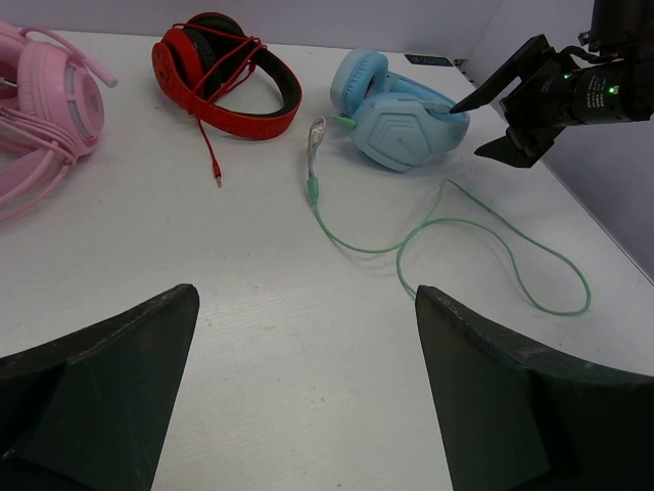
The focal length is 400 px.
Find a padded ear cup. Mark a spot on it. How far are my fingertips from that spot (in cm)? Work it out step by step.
Where the fingertips would meet: at (304, 294), depth ≈ 14.9 cm
Padded ear cup: at (360, 77), depth ≈ 50.4 cm
Ahead = object depth − fingertip depth = 50.4 − 14.9 = 35.5 cm
Right of the fingertips ≈ 5.7 cm
Down from the fingertips ≈ -23.4 cm
Straight-line distance = √(ahead² + right² + down²) = √(35.5² + 5.7² + (-23.4)²) = 42.9 cm
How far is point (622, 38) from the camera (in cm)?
35.3
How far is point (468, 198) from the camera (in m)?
0.561
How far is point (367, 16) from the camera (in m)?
0.695
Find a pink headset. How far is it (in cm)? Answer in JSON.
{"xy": [51, 99], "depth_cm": 34.8}
